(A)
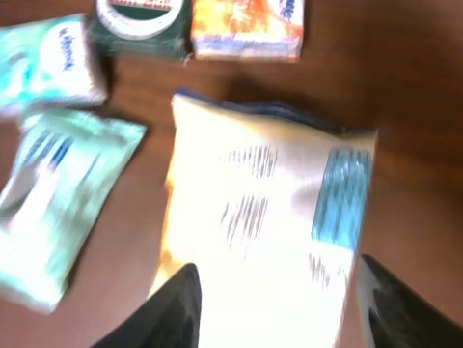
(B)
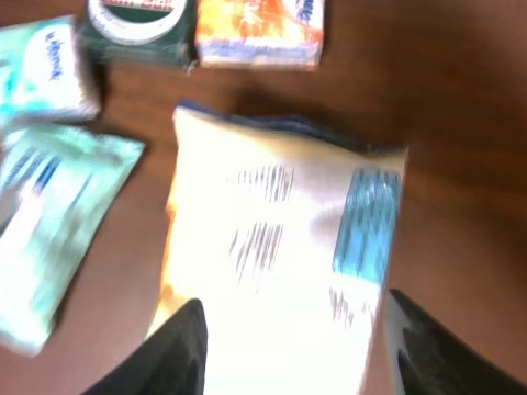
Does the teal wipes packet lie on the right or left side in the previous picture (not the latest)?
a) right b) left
b)
